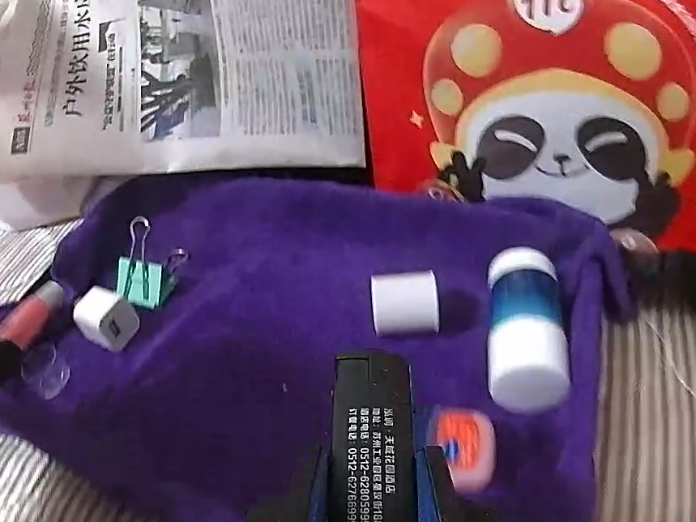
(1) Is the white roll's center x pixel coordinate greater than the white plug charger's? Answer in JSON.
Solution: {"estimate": "yes"}
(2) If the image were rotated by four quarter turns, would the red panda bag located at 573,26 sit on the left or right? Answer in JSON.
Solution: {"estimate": "right"}
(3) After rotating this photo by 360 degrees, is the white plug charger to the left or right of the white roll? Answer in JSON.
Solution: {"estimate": "left"}
